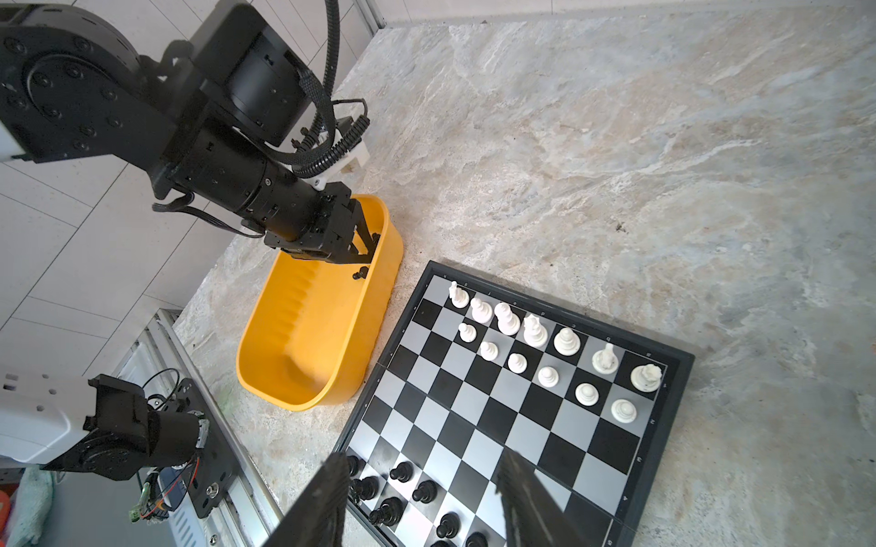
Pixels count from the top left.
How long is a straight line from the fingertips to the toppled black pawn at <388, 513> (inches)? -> Approx. 8.8 inches.
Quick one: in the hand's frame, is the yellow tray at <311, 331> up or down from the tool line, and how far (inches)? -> Down: 5.8 inches.
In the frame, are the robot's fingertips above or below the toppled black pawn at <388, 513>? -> Above.
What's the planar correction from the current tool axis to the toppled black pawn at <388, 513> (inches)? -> Left: 1.1 inches, down: 7.8 inches.
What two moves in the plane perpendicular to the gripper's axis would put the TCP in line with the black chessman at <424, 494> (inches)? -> Right: 0.2 inches, down: 7.0 inches.
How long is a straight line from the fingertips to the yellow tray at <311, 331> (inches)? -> Approx. 14.4 inches.
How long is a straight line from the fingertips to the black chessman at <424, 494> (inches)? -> Approx. 8.1 inches.
